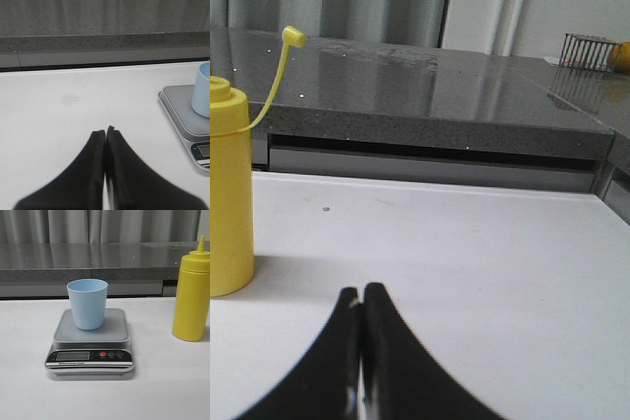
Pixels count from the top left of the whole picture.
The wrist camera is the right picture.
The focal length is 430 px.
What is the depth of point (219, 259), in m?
0.355
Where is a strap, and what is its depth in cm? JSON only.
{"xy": [293, 36], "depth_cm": 26.1}
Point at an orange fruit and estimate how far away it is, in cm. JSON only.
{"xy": [627, 57], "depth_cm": 98.8}
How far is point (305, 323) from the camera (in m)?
0.347
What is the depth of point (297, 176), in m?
0.584
